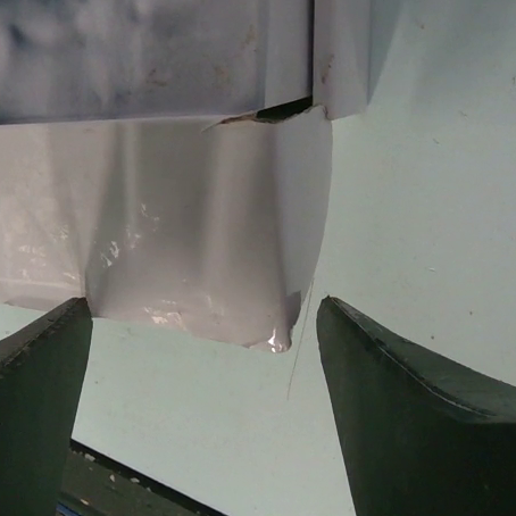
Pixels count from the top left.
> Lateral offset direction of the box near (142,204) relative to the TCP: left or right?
The answer is left.
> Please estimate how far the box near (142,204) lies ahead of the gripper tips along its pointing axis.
The box near (142,204) is 0.6 cm ahead.
